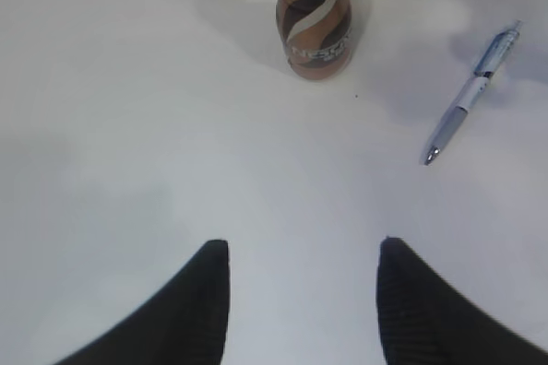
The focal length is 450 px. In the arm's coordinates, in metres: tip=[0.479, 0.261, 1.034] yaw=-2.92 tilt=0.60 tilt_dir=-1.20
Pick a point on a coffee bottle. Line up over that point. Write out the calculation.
Coffee bottle: pixel (315, 24)
Going straight down, the gripper lands at: (329, 262)
Error right in the image ≈ -0.007 m
Error up in the image ≈ 0.159 m
Image right, in the arm's axes = (cos(yaw), sin(yaw)) = (cos(-2.92), sin(-2.92)) = (-0.976, -0.220)
Image up, in the arm's axes = (-sin(yaw), cos(yaw)) = (0.220, -0.976)
Move = error right · image right + error up · image up = -0.007 · (-0.976, -0.220) + 0.159 · (0.220, -0.976) = (0.042, -0.154) m
Target = tip + move = (0.479, 0.261) + (0.042, -0.154) = (0.521, 0.107) m
Distance to move = √(0.042² + (-0.154)²) = 0.160 m
Lined up before moving (within 0.02 m)? 0.160 ≥ 0.02, so no
